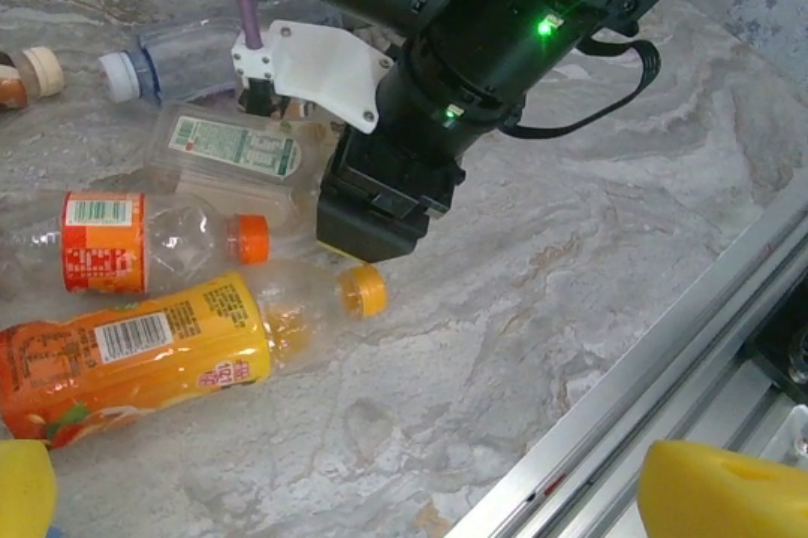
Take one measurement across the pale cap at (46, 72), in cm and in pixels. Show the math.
Physical size ≈ 3.0 cm
Edges: (37, 48), (54, 92)
Size in the image = √((54 - 37)² + (92 - 48)²) = 47 px
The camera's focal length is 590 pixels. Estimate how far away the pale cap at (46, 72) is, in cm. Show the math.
Distance from the camera = focal length · physical size / size in the image = 590 · 3.0 / 47 = 37.7 cm
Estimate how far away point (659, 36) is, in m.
0.598
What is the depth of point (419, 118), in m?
0.276
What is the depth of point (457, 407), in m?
0.358
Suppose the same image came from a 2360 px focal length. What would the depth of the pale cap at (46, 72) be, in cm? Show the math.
Distance from the camera = focal length · physical size / size in the image = 2360 · 3.0 / 47 = 150.6 cm
